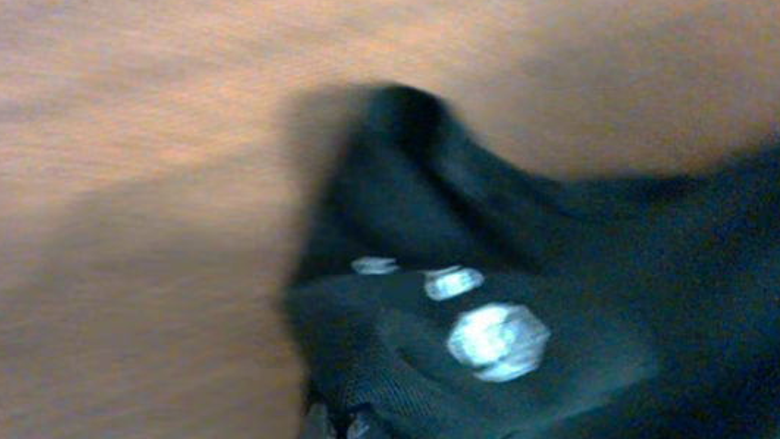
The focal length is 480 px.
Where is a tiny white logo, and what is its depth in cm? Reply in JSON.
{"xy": [498, 338], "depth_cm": 16.5}
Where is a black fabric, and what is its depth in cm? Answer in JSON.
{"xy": [648, 430], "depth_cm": 18.2}
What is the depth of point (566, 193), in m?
0.198
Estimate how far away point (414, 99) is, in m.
0.195
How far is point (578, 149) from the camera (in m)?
0.212
